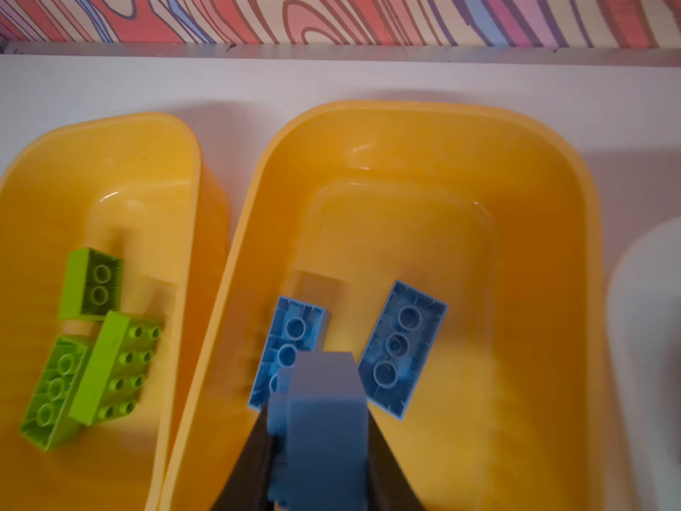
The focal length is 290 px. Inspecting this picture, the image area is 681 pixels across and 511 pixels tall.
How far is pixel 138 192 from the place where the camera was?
23.5 cm

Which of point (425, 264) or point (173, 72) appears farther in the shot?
point (173, 72)

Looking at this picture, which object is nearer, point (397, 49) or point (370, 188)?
point (370, 188)

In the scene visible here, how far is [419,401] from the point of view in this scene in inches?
7.02

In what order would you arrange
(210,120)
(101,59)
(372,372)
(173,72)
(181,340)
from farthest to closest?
(101,59), (173,72), (210,120), (372,372), (181,340)

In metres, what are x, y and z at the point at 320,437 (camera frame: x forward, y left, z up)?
(0.070, 0.005, -0.042)

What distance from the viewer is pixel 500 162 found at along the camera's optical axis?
0.169 meters

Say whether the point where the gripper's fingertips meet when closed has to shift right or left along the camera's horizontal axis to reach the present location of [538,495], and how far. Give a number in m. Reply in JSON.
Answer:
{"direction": "right", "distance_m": 0.092}

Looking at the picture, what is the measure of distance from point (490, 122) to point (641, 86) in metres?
0.154

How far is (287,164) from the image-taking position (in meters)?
0.174

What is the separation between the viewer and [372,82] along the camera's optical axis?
0.812 ft

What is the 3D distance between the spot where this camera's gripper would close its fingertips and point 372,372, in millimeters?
76

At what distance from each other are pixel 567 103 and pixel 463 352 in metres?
0.185

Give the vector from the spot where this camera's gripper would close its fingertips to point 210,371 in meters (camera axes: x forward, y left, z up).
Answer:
(0.043, 0.053, -0.004)

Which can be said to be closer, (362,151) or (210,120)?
(362,151)

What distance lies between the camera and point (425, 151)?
182mm

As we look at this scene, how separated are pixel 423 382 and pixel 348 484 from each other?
12.2 cm

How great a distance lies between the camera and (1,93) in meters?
0.310

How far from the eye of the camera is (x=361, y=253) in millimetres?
204

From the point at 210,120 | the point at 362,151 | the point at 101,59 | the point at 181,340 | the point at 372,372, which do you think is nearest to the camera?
the point at 181,340

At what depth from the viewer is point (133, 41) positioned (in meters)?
0.322

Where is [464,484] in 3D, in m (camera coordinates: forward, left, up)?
(0.165, -0.066, -0.117)

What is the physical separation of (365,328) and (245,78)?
0.242 meters

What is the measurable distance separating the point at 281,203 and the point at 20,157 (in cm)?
19.8

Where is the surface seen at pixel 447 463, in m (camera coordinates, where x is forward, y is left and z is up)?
(0.169, -0.059, -0.109)

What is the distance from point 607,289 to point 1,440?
0.350 metres

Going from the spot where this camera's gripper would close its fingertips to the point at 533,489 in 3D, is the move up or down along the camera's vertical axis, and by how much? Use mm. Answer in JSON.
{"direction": "down", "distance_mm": 43}
